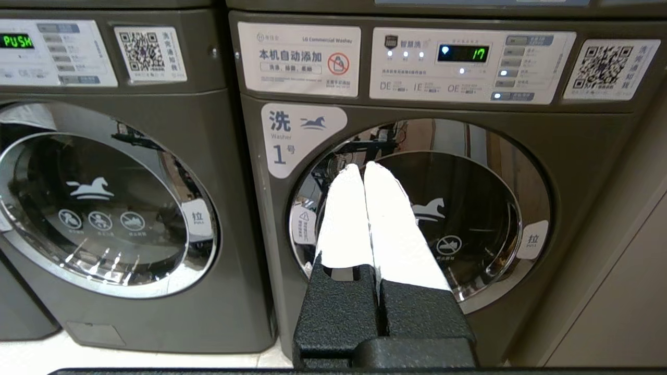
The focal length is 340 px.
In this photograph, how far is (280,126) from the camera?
23.27 inches

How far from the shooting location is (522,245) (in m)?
0.698

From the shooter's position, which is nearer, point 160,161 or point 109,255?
point 160,161

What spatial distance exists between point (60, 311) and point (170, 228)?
52.9cm

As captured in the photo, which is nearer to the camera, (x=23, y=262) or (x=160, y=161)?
(x=160, y=161)

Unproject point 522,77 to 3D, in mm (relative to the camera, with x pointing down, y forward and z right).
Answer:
(-160, 496, 277)

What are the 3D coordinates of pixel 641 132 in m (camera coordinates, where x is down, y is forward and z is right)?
(-0.098, 0.616, 0.563)

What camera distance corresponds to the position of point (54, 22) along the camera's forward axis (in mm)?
523

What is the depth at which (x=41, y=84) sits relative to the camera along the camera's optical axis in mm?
579

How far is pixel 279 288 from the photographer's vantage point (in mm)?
863

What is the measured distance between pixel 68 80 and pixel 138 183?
224 mm

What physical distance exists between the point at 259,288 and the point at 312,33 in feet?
2.214

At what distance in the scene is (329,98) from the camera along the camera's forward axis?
547 millimetres

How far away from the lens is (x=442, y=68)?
49.7 cm

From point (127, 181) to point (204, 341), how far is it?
1.884 ft

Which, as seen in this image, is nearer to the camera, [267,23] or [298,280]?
[267,23]

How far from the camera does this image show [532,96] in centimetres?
51.3

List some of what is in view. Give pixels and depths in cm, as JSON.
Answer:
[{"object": "closed round washer doors", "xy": [462, 198], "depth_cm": 65.2}]
